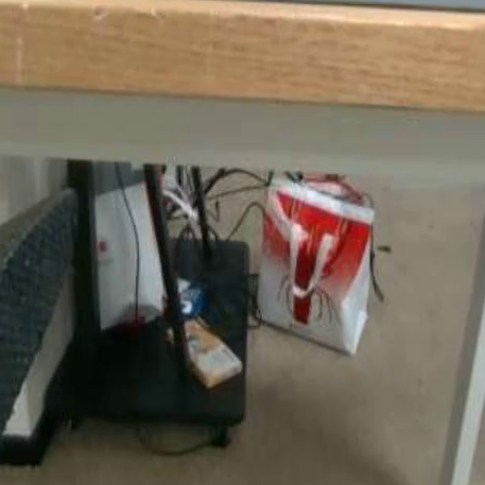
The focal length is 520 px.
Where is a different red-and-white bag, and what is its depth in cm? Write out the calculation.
Position in the image: (316, 231)
Edge pixels: (262, 259), (370, 268)
Size in the image = √((370 − 262)² + (268 − 259)²) = 108 px
Real size ≈ 29.4 cm
Distance = focal length × real size / size in the image = 520 × 29.4 / 108 = 141.6 cm
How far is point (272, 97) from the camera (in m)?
0.165
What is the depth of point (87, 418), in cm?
116.4
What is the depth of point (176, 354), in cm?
113.7
